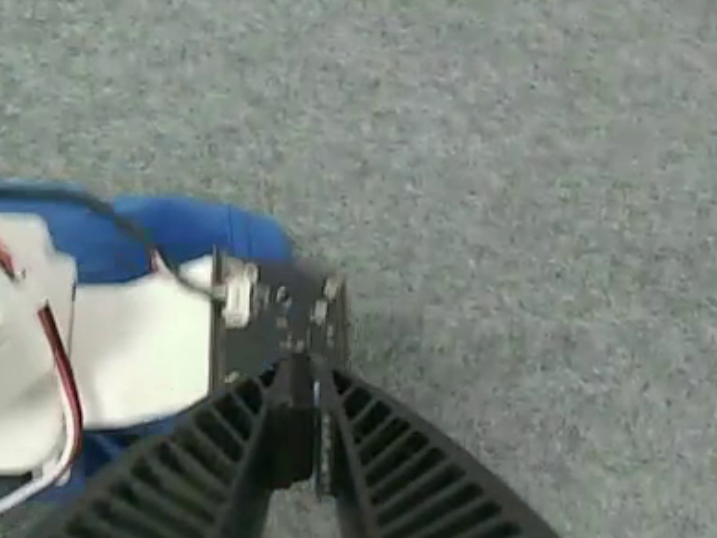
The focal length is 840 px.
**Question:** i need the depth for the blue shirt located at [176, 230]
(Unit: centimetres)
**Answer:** 38.2 centimetres

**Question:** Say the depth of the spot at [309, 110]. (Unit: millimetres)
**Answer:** 465 millimetres

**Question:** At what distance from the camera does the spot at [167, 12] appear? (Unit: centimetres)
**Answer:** 46.2 centimetres

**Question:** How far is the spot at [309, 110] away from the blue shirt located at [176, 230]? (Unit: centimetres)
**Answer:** 12.3 centimetres

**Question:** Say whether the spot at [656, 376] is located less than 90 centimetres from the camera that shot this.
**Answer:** yes

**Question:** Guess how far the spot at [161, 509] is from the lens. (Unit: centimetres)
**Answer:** 9.5 centimetres

